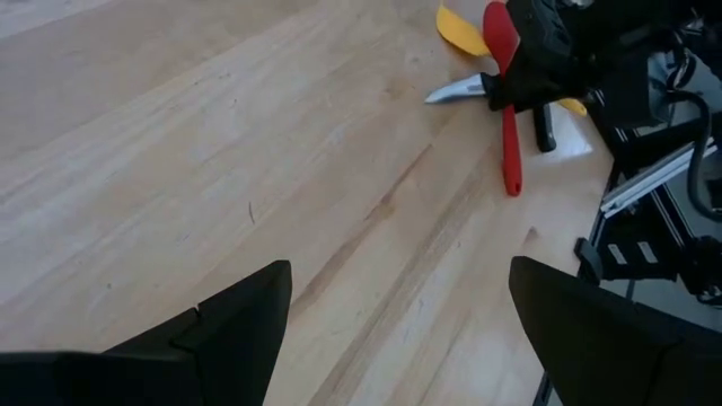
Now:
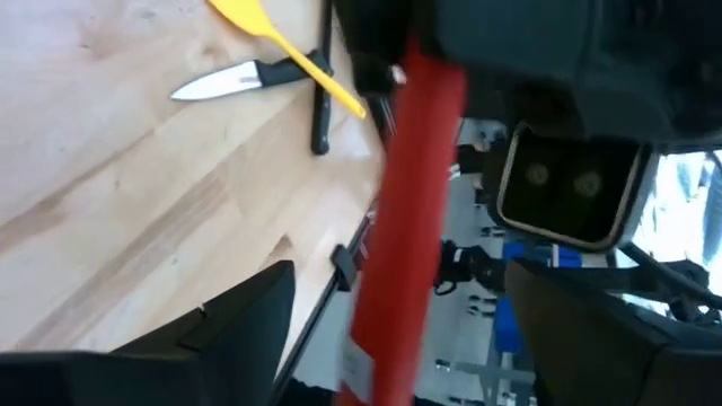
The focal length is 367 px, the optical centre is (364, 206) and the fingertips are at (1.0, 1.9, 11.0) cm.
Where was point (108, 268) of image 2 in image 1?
[422, 247]
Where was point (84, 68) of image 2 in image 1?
[388, 105]
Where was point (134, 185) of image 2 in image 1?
[427, 184]
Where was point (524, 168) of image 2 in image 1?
out of view
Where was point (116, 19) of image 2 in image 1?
[401, 68]
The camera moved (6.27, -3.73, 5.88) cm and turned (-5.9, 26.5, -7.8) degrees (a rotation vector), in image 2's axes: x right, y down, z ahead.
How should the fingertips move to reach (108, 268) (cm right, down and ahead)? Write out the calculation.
In image 1: (422, 247)
Lens distortion: small
With the camera's turn undone = (422, 247) rotated by (5.9, -26.5, 7.8) degrees = (245, 205)
Disparity in x = 245 - 108 = 137 px
Pixels from centre = 245 - 364 = -119 px
Depth = (focal length * move right - pixels from centre * move ahead) / disparity = (367 * 6.27 - (-119) * 5.88) / 137 = (2301.09 - (-699.72)) / 137 = 3000.81 / 137 = 21.9 cm
Right of the camera: about -15.5 cm
Down from the camera: about 3.8 cm
Offset = (right, down, depth) - fingertips = (-15.5, 3.8, 21.9) - (1.0, 1.9, 11.0) = (-16.5, 1.9, 10.9) cm
Would the fingertips close on that exact spot? no
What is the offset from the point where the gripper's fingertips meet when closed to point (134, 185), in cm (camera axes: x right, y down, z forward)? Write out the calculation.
In image 1: (427, 184)
Lens distortion: small
With the camera's turn undone = (427, 184) rotated by (5.9, -26.5, 7.8) degrees = (259, 141)
Disparity in x = 259 - 134 = 125 px
Pixels from centre = 259 - 364 = -105 px
Depth = (focal length * move right - pixels from centre * move ahead) / disparity = (367 * 6.27 - (-105) * 5.88) / 125 = (2301.09 - (-617.4)) / 125 = 2918.49 / 125 = 23.3 cm
Right of the camera = (x - centre x) * depth / focal length = (134 - 364) * 23.3 / 367 = -14.6 cm
Down from the camera = (y - centre y) * depth / focal length = (185 - 206) * 23.3 / 367 = -1.3 cm
Offset = (right, down, depth) - fingertips = (-14.6, -1.3, 23.3) - (1.0, 1.9, 11.0) = (-15.6, -3.2, 12.3) cm
Would the fingertips close on that exact spot? no
